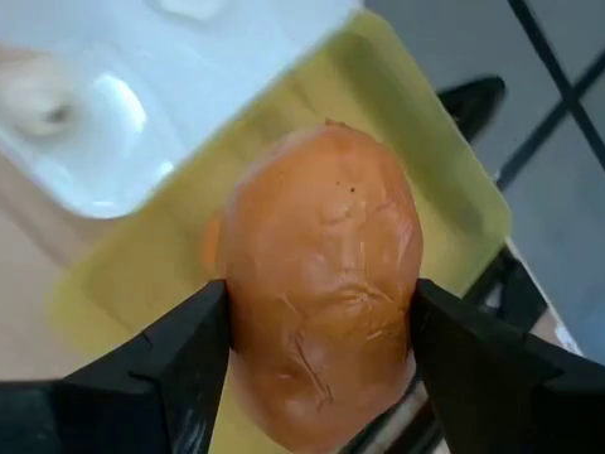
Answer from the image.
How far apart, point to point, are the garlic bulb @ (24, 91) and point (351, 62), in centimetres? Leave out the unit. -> 21.6
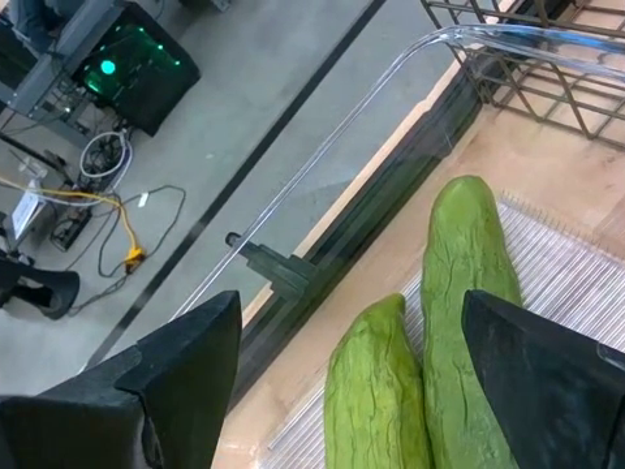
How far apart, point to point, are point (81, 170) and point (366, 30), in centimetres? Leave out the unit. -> 181.3
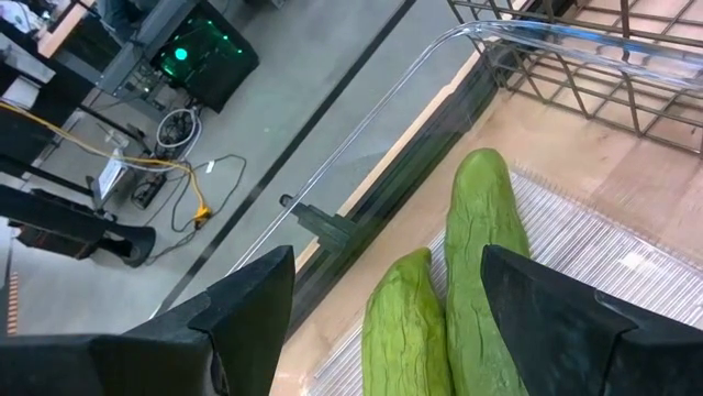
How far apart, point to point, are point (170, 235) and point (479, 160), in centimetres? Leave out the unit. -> 219.8
